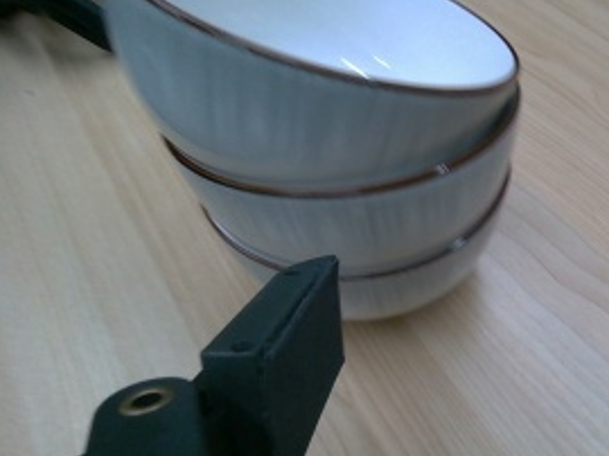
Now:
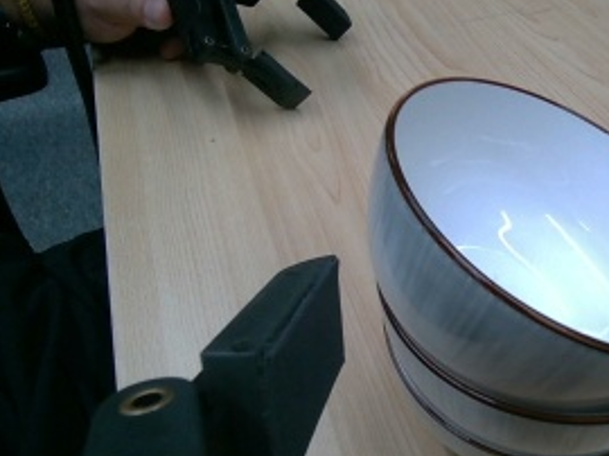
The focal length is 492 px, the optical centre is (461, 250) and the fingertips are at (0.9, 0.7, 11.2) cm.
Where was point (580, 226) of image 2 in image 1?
[377, 62]
